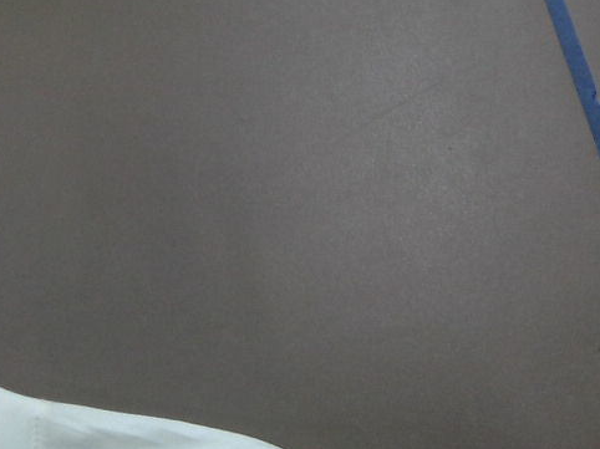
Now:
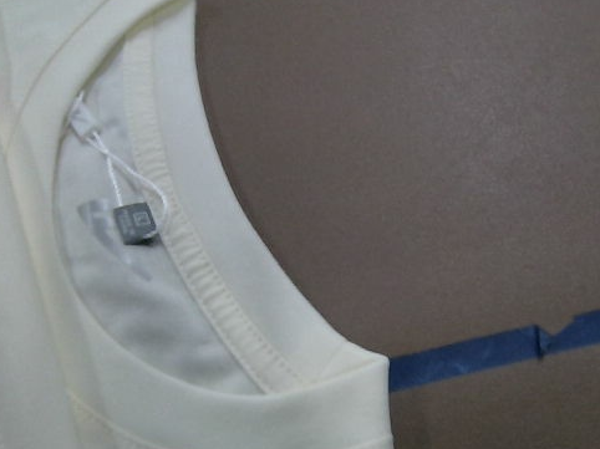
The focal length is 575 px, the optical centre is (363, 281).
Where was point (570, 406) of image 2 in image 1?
out of view
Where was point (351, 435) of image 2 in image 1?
out of view
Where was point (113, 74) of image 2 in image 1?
out of view
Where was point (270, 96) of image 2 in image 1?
out of view
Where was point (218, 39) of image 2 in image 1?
out of view
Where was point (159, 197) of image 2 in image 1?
out of view
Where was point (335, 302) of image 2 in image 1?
out of view
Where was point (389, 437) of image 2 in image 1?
out of view
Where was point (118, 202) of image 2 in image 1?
out of view
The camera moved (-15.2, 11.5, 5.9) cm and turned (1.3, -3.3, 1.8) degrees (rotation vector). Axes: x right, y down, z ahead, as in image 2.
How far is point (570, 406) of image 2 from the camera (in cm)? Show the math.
Match in image 1: out of view, so can't triangulate
Depth ≈ 16.7 cm
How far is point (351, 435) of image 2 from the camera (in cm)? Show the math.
Match in image 1: out of view, so can't triangulate
Depth ≈ 16.5 cm
